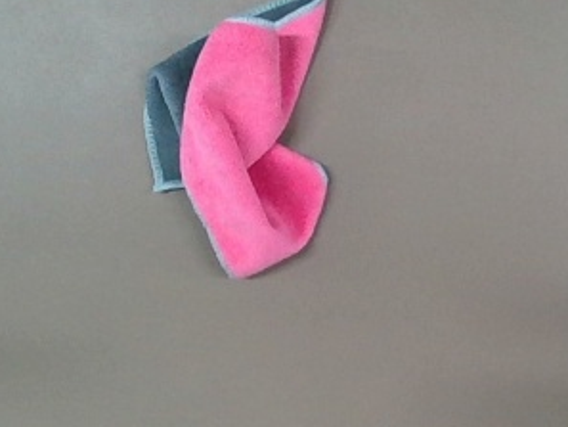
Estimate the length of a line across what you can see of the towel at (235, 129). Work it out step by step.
True span ~ 18.9 cm
Opposite edges: (234, 276), (236, 18)
Span in pixels = sqrt((236 - 234)**2 + (276 - 18)**2) = 258 px
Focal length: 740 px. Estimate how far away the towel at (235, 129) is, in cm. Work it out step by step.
Distance = focal length * true span / span in pixels = 740 * 18.9 / 258 = 54.2 cm
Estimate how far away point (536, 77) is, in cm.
55.6
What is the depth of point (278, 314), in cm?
58.0
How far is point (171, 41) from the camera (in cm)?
54.8
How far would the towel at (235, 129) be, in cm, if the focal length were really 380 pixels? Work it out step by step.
Distance = focal length * true span / span in pixels = 380 * 18.9 / 258 = 27.8 cm
